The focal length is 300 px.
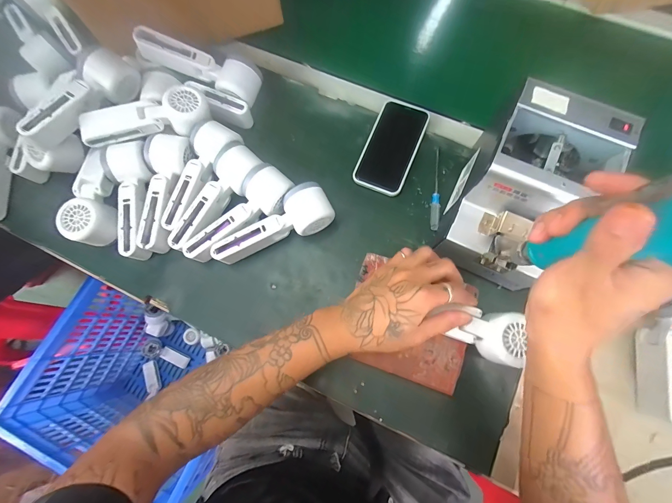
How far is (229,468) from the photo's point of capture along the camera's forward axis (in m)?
0.479

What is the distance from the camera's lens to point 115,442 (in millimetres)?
278

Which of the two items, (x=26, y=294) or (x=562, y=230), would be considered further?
(x=26, y=294)

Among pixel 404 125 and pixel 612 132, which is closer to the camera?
pixel 612 132

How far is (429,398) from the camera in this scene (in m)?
0.389

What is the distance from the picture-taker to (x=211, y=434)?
0.298 m

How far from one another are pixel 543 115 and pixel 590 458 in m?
0.313

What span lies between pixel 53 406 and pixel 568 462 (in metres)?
1.132

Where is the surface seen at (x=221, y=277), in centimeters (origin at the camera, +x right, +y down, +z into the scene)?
(-17.4, 4.0, 46.2)

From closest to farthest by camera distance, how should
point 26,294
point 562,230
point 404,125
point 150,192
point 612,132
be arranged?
point 562,230
point 612,132
point 150,192
point 404,125
point 26,294

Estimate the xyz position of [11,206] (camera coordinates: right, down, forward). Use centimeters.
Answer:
(-48.5, -6.8, 45.4)

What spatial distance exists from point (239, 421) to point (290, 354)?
8.6cm

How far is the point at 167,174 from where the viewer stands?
417 millimetres

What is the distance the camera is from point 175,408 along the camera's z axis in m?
0.292

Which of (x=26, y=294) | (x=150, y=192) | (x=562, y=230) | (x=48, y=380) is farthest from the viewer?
(x=26, y=294)

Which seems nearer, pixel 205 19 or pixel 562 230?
pixel 562 230

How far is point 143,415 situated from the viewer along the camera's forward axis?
0.961ft

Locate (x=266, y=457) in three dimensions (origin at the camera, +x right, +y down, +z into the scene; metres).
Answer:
(-0.109, 0.324, 0.476)

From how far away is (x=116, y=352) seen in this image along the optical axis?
971 millimetres

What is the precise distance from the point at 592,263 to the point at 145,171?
0.493 meters

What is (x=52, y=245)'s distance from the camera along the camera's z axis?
1.613ft

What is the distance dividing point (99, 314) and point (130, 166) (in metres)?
0.632

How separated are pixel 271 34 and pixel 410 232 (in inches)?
24.91
